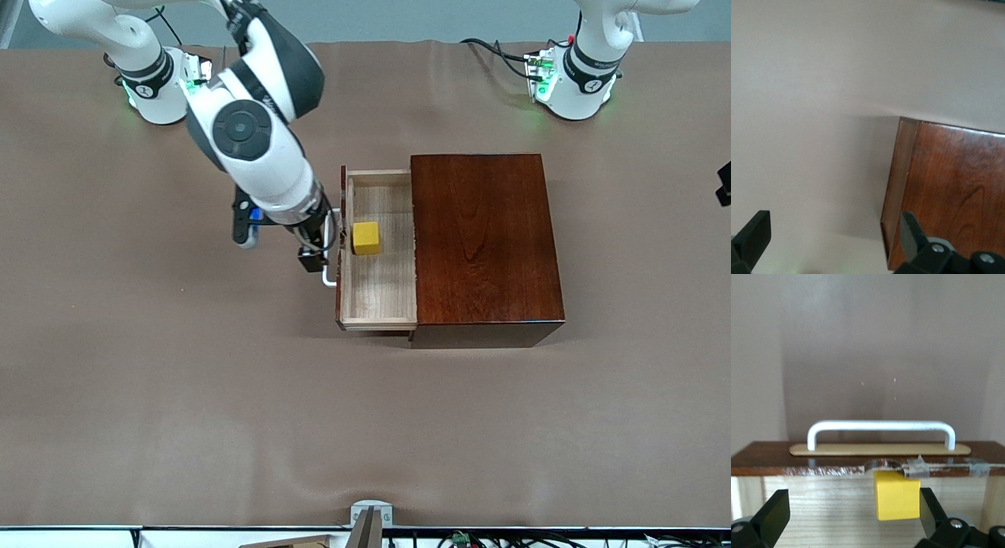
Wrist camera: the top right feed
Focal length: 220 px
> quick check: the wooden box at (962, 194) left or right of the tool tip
right
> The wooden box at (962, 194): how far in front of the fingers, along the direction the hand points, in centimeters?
29.8
